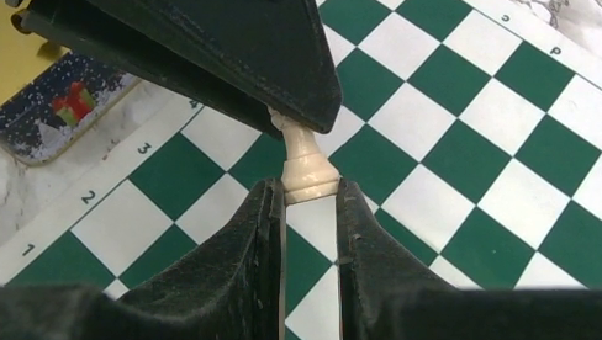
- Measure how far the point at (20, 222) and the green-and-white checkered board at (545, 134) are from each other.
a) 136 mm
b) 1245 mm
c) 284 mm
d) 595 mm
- c
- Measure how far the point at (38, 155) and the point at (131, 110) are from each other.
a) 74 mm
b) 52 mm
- b
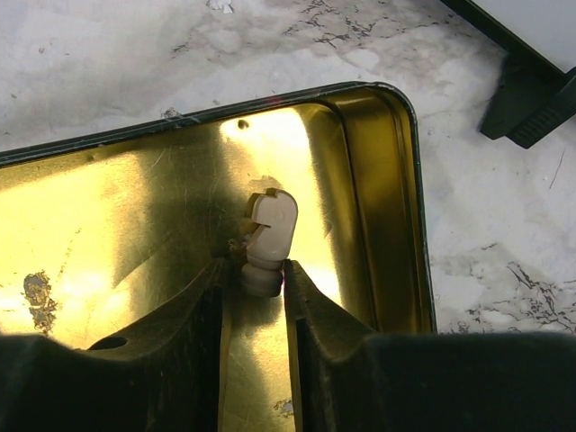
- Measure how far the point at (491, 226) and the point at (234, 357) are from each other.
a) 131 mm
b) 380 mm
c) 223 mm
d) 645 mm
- a
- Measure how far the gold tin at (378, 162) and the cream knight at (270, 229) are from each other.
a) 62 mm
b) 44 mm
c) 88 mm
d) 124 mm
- b
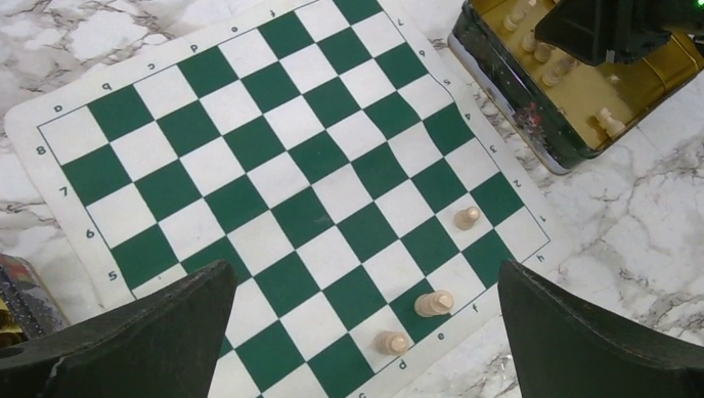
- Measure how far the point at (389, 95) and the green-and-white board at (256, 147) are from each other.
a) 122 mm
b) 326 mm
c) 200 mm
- a
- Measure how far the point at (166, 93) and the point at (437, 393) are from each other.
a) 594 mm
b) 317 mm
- b
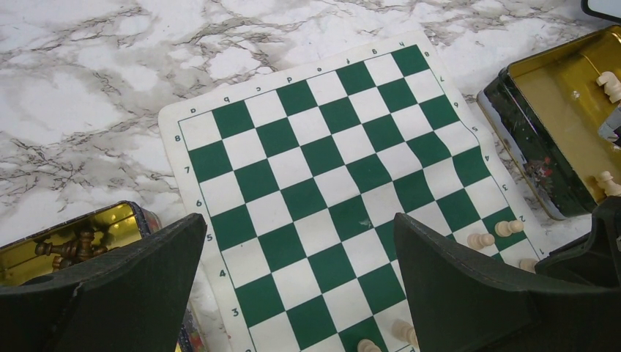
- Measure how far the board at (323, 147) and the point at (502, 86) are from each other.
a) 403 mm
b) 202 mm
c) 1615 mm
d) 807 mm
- b
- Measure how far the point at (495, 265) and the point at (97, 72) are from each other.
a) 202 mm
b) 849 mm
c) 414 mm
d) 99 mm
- c
